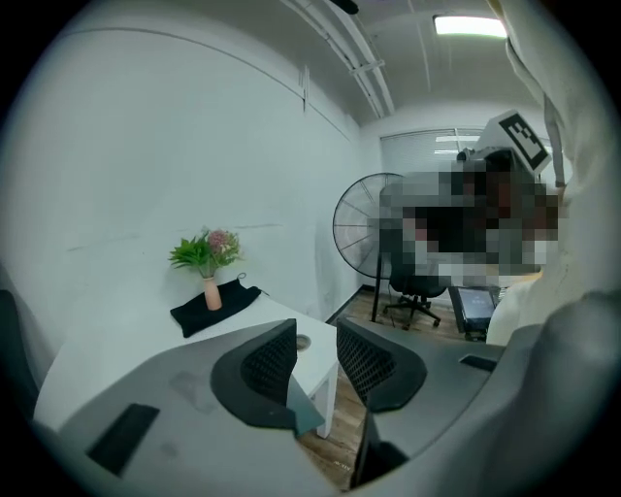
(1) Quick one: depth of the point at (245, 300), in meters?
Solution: 0.529
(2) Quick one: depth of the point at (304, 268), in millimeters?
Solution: 1078
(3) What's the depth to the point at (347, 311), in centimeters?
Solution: 164.0
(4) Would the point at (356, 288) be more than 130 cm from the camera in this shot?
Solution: Yes.
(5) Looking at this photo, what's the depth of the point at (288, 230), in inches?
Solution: 36.6
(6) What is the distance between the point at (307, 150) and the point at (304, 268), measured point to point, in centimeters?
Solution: 89.7
